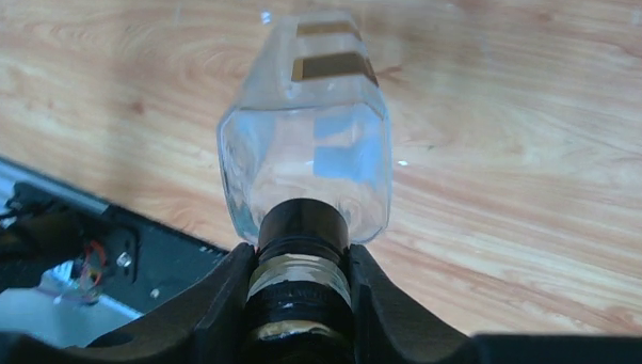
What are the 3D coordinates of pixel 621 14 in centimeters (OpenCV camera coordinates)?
(18.8, -10.5, 28.7)

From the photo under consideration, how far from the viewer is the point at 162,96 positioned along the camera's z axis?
450 millimetres

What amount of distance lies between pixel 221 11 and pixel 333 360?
1.200 feet

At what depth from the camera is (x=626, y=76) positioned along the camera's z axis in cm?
29.3

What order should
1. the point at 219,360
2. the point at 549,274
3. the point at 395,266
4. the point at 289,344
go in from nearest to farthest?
the point at 219,360, the point at 289,344, the point at 549,274, the point at 395,266

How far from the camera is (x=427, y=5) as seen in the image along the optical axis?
13.07 inches

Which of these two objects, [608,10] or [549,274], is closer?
[608,10]

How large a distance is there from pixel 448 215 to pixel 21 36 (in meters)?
0.496

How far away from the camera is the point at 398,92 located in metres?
0.355

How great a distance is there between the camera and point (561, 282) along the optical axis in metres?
0.339

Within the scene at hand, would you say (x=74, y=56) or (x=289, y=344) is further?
(x=74, y=56)

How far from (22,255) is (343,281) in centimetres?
45.0

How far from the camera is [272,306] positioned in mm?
104

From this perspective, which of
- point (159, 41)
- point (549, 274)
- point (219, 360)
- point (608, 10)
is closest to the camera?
point (219, 360)

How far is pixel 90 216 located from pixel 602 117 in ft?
1.667

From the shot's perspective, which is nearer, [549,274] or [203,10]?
[549,274]

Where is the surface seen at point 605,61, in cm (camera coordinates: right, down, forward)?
(18.4, -7.8, 29.6)

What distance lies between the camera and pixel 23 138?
0.552 m

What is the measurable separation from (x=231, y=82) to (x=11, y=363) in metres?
0.399

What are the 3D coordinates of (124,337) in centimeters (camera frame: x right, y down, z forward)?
(-3.1, 2.5, 7.2)

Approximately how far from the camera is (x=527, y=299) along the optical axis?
353 millimetres

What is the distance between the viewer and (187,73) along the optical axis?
0.431 meters

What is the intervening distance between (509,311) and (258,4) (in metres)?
0.323
